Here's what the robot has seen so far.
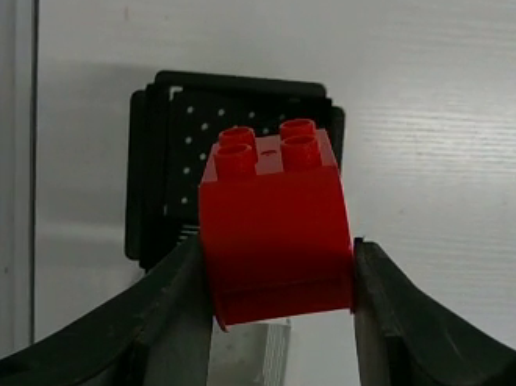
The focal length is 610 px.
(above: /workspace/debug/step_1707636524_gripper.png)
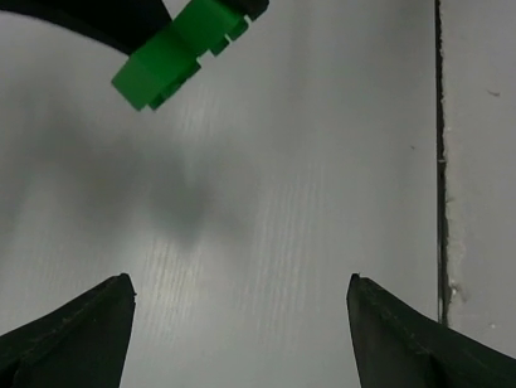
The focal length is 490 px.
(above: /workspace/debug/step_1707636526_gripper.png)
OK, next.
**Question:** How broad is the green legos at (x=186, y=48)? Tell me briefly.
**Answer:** About 2.2 centimetres across.

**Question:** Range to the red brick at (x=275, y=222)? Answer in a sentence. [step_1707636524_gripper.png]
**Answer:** The red brick at (x=275, y=222) sits about 13.7 centimetres away.

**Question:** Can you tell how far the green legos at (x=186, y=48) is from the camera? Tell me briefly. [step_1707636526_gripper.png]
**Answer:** Approximately 21.9 centimetres.

